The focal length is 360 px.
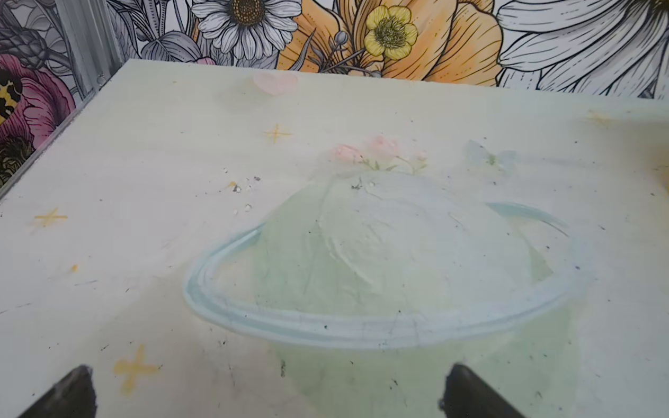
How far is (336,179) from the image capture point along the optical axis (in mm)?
306

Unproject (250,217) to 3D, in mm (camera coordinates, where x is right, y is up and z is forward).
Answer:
(-65, -5, 265)

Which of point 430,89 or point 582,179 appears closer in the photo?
point 582,179

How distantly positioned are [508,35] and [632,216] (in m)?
0.213

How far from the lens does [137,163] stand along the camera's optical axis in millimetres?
286

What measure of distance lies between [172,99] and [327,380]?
0.996 feet

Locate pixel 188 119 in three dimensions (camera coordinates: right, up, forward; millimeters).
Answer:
(-148, 84, 335)

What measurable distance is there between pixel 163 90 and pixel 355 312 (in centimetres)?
30.4

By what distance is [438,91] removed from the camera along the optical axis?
0.422m

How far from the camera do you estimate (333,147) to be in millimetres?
333

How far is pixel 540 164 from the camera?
1.152 ft

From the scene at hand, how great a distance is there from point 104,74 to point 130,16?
78 mm

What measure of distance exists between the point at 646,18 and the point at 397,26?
0.243m

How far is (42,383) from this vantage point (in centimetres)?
16.8

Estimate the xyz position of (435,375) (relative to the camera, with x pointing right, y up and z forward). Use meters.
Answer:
(0.051, -0.083, 0.210)

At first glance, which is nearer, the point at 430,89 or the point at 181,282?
the point at 181,282

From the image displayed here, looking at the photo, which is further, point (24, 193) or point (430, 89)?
point (430, 89)

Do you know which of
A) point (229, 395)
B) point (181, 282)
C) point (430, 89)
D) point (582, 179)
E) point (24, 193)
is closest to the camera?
point (229, 395)

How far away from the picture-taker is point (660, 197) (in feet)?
1.111

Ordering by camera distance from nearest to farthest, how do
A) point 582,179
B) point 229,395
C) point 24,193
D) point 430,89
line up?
point 229,395 < point 24,193 < point 582,179 < point 430,89

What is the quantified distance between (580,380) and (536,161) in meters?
0.188

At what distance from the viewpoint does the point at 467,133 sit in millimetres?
372

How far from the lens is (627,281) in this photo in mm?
275
